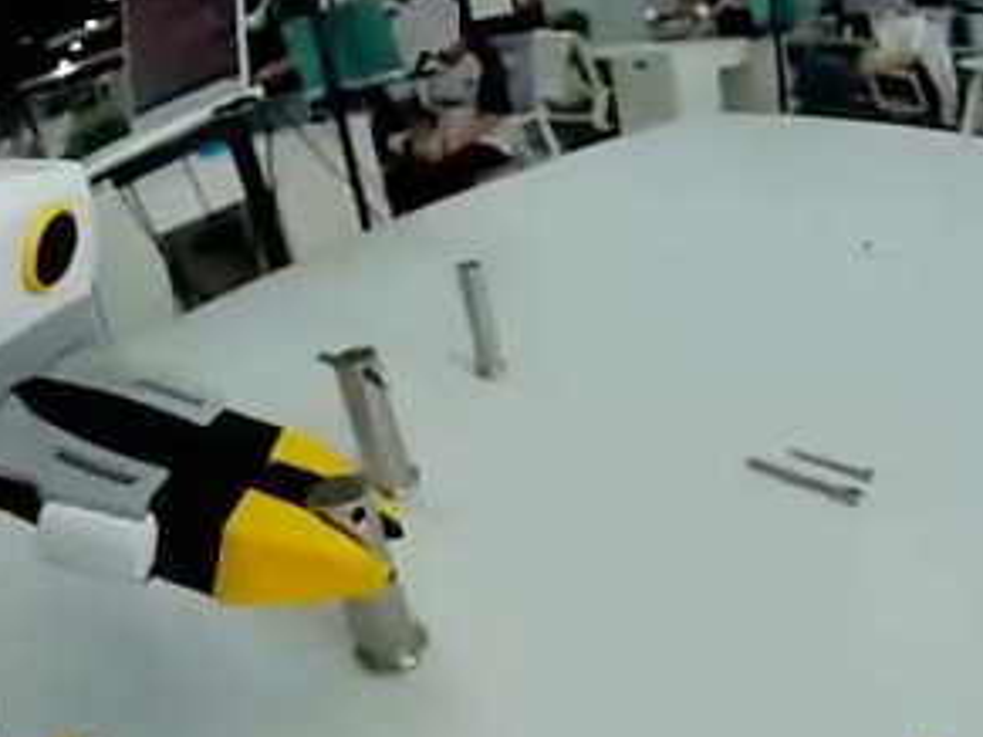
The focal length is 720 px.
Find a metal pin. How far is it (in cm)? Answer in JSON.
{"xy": [359, 373], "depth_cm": 28.3}
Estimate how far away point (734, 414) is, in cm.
31.1
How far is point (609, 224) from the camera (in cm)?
59.3
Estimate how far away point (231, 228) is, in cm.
250.4
